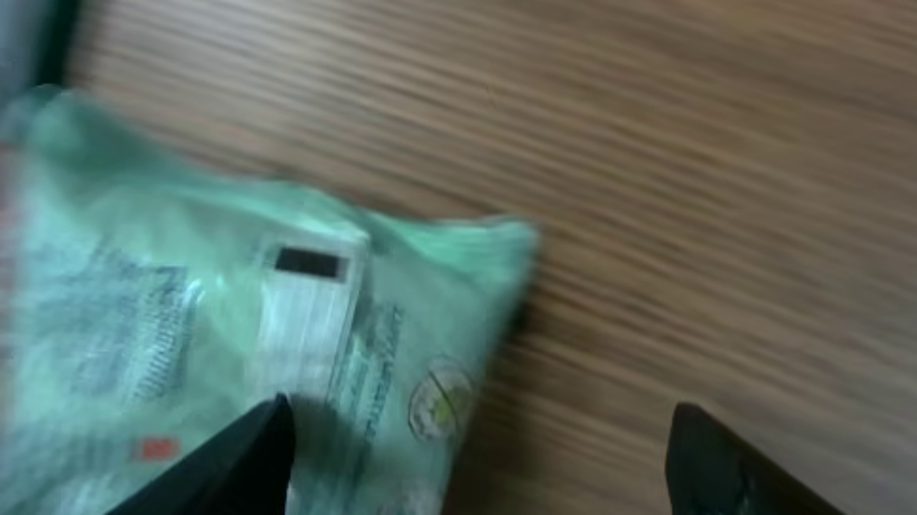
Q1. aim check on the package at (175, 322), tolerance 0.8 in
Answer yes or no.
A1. No

